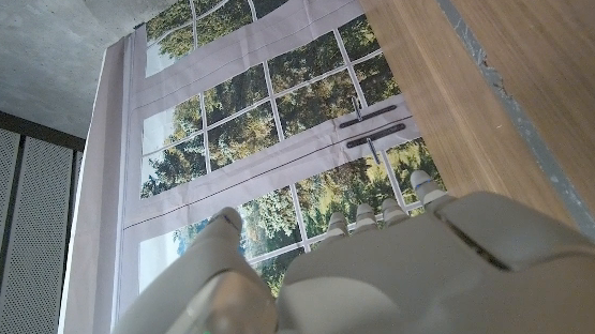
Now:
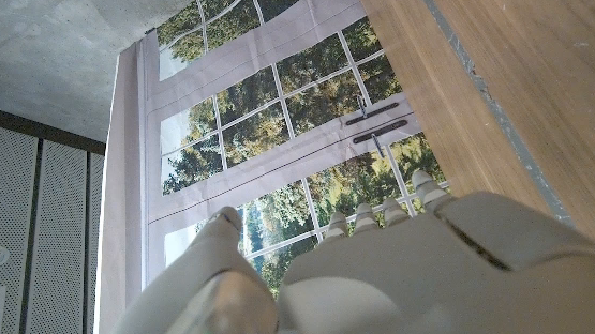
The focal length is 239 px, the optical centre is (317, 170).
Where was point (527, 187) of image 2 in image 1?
[551, 204]
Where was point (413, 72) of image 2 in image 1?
[413, 72]
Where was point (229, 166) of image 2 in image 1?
[213, 169]
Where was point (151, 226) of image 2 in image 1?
[126, 232]
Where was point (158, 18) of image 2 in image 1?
[148, 13]
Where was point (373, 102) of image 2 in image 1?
[369, 104]
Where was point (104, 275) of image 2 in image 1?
[72, 285]
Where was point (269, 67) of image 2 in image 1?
[260, 65]
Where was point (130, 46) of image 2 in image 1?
[118, 41]
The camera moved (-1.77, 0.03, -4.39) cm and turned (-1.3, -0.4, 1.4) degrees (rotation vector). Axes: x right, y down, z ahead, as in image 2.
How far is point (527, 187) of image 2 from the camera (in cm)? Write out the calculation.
Same point in image 1: (551, 204)
Lens distortion: small
Without the rotation = (551, 204) rotated by (1.3, 0.4, -1.4) degrees = (554, 193)
Parallax in x = 554 - 527 = 27 px
Pixels from centre = 554 - 317 = 237 px
Depth = (focal length × move right - pixels from centre × move ahead) / parallax = (239 × (-1.77) - 237 × (-4.39)) / 27 = (-423.03 - (-1040.43)) / 27 = 617.4 / 27 = 22.9 cm
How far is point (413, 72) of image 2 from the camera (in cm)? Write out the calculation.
Same point in image 1: (413, 72)
Lens distortion: small, but non-square pixels can throw off triangulation
Depth by eye ≈ 43.3 cm
